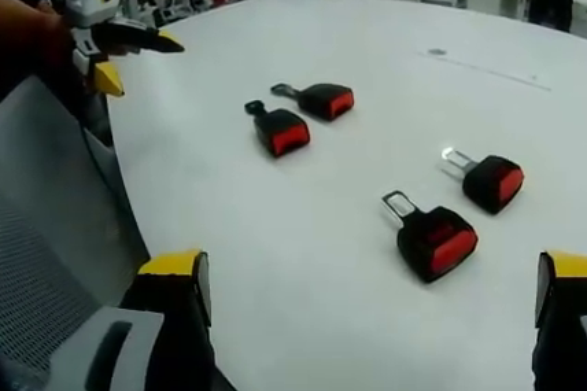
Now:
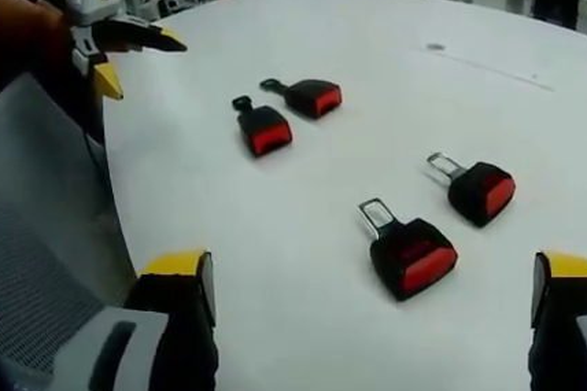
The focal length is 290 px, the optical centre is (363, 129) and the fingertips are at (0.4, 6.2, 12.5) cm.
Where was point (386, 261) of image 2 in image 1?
[413, 247]
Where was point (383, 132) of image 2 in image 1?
[395, 132]
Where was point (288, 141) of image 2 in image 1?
[306, 142]
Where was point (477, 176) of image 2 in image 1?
[488, 168]
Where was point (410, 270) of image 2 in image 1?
[438, 252]
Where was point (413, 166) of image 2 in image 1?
[427, 162]
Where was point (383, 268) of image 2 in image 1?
[410, 253]
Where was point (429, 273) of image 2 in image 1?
[455, 254]
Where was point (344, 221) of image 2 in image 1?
[368, 214]
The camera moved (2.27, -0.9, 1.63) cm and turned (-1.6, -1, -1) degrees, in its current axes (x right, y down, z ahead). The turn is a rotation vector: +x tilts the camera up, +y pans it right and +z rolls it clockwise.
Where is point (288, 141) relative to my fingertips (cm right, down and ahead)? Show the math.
Match in image 1: (306, 142)
Lens distortion: small
Corrected for the turn = (306, 142) rotated by (1.6, 1, 1) degrees = (311, 133)
Shift in x = 311 - 288 = 23 px
Pixels from centre = 311 - 363 = -52 px
Depth = (focal length · move right - pixels from centre · move ahead) / shift = (290 · 2.27 - (-52) · 1.63) / 23 = (658.3 - (-84.76)) / 23 = 743.06 / 23 = 32.3 cm
Right of the camera ≈ -8.5 cm
Down from the camera ≈ 1.4 cm
Offset = (right, down, depth) - fingertips = (-8.5, 1.4, 32.3) - (0.4, 6.2, 12.5) = (-8.9, -4.8, 19.8) cm
Between the fingers? no
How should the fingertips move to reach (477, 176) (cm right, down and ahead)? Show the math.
Match in image 1: (488, 168)
Lens distortion: too large to triangulate
Depth by eye ≈ 22.9 cm
Right of the camera ≈ 9.7 cm
Down from the camera ≈ 4.0 cm
Offset = (right, down, depth) - fingertips = (9.7, 4.0, 22.9) - (0.4, 6.2, 12.5) = (9.3, -2.2, 10.4) cm
Between the fingers? no
